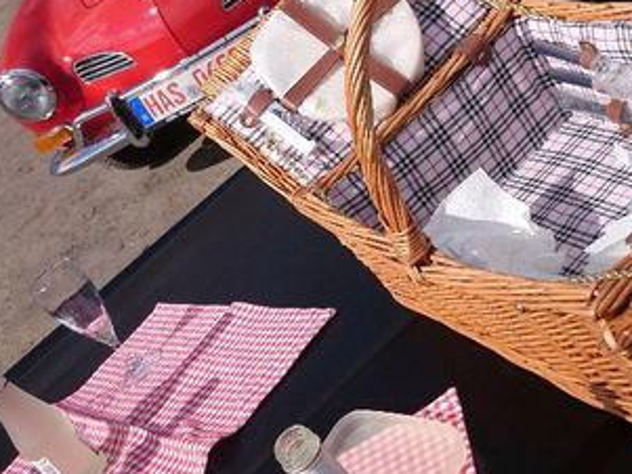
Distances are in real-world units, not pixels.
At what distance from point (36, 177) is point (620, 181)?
4.08 meters

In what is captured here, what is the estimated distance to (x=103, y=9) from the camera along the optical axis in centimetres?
363

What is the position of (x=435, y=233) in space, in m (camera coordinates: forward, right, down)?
(1.57, 0.20, -0.01)

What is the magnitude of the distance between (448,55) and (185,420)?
32.7 inches

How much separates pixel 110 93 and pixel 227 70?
1.92 metres

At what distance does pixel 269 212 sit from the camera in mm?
2108

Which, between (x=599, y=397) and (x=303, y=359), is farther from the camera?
(x=303, y=359)

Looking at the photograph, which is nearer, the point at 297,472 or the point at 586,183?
the point at 297,472

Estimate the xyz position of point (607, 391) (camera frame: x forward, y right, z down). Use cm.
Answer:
(118, 36, 19)

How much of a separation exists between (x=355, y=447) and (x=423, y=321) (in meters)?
0.28

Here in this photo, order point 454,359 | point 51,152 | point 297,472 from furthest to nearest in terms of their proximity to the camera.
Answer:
point 51,152, point 454,359, point 297,472

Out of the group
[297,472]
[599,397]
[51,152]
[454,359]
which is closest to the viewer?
[297,472]

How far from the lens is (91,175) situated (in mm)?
4656

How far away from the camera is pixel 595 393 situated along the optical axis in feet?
4.00

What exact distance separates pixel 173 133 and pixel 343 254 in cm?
279

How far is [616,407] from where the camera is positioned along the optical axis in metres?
1.22

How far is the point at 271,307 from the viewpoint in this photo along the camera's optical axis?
6.05ft

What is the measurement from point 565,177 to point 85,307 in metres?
1.03

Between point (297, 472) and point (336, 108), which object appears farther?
point (336, 108)

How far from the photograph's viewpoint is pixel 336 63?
1764 mm

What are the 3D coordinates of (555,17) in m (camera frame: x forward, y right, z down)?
(1.65, 0.43, -0.40)

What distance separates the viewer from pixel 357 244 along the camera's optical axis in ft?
4.72

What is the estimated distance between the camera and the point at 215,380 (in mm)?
1764
